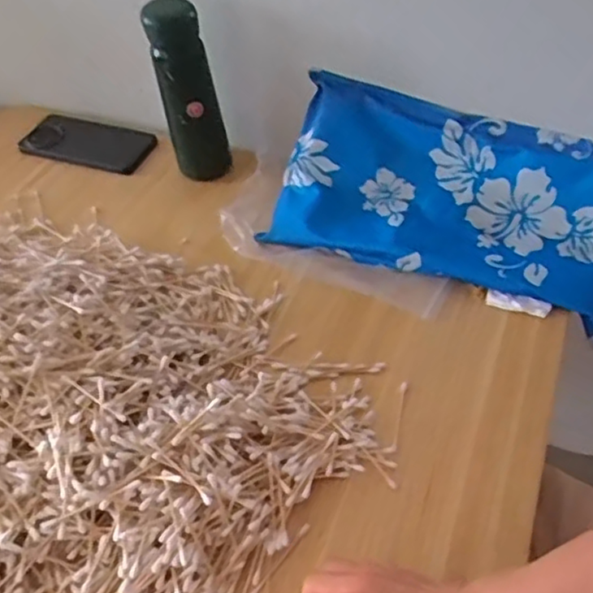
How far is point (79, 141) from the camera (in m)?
0.73
